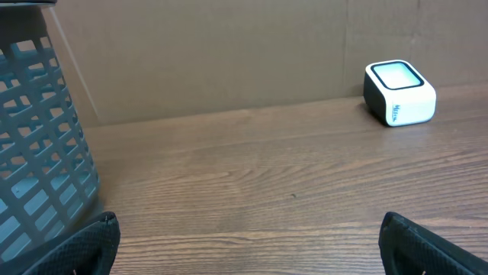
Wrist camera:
* **the white barcode scanner side relative to gripper (left/right):** right
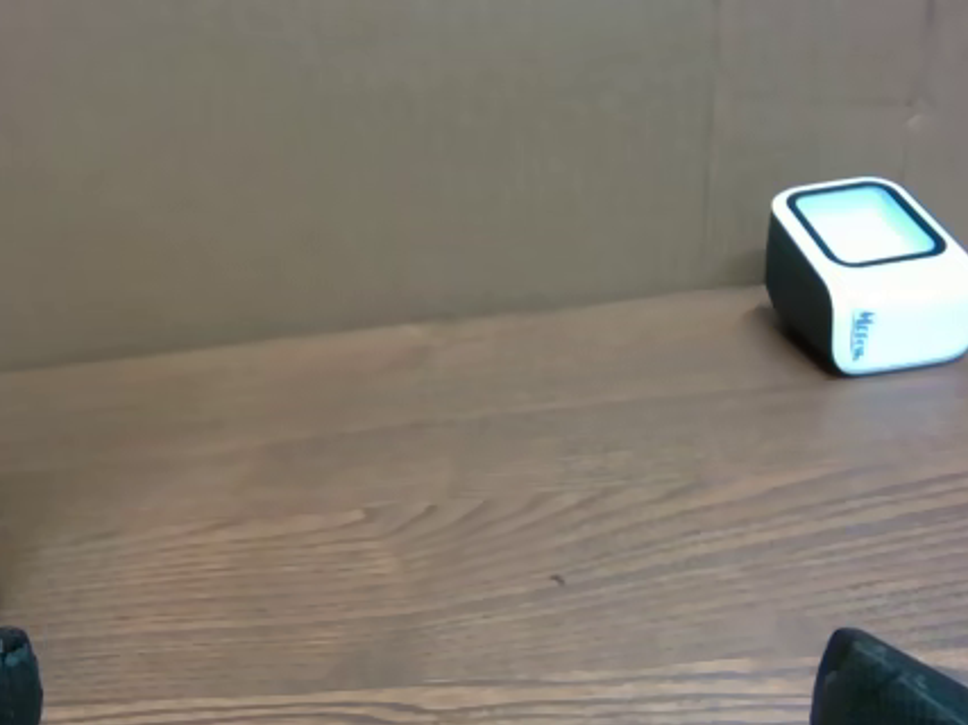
* **the white barcode scanner side relative to gripper (left/right):** right
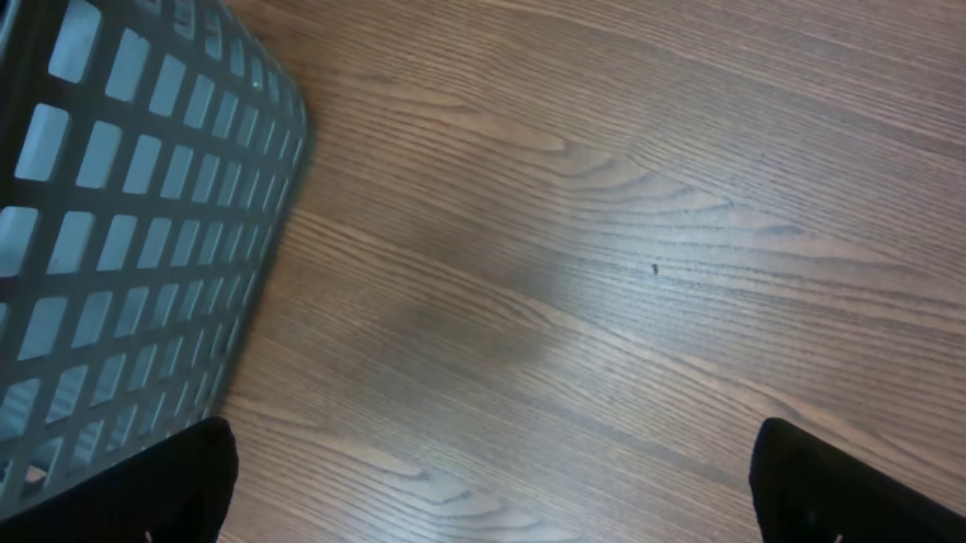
* **the grey basket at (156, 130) side relative to gripper (left/right):** left
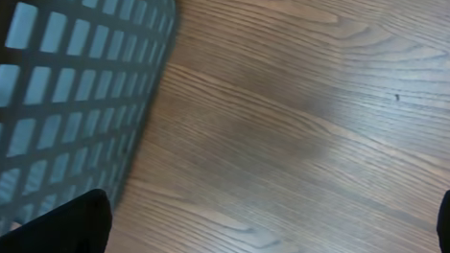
* **the grey basket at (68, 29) side relative to gripper (left/right):** left
